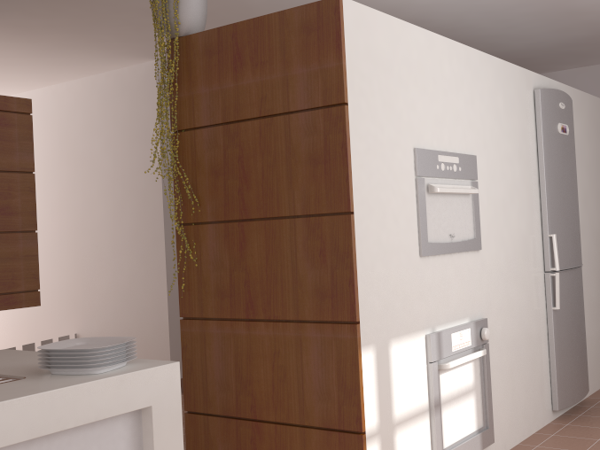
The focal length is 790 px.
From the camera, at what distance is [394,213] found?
123 inches

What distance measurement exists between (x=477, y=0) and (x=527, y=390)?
7.61 ft

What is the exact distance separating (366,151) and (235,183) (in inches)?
22.4

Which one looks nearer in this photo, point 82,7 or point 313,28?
point 313,28

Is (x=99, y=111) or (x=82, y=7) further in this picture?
(x=99, y=111)

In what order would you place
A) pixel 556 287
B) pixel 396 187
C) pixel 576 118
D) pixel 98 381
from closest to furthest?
1. pixel 98 381
2. pixel 396 187
3. pixel 556 287
4. pixel 576 118

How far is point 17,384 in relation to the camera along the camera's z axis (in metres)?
1.94

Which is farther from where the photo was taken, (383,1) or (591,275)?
(591,275)

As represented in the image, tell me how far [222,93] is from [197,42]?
0.26 meters

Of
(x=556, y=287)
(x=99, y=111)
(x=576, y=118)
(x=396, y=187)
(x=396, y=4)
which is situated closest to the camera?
(x=396, y=187)

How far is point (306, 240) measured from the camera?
2.98 m

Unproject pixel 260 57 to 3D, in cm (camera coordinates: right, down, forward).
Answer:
(-16, -66, 309)

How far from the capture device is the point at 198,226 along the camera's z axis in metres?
3.31

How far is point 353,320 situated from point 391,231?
0.42 meters

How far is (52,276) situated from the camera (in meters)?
6.68

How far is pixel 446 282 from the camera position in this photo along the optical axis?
345 centimetres

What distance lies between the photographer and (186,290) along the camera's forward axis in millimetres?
3358

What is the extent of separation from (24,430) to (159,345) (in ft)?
13.8

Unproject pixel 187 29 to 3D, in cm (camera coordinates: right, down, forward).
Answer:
(-48, -83, 334)

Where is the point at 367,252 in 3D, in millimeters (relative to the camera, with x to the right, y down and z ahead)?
(252, 104, 2934)

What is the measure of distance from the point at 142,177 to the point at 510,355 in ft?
10.5

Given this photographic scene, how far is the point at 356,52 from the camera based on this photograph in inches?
116

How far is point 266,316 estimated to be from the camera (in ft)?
10.2
